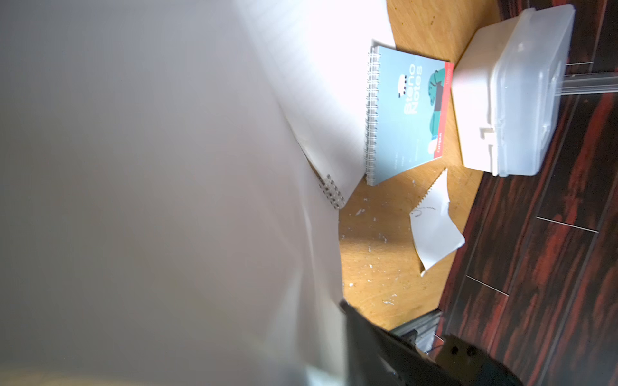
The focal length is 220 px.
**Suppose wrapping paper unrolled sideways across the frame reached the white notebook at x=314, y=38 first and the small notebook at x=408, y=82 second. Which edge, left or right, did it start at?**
left

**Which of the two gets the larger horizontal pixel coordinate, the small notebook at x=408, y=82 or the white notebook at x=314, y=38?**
the small notebook

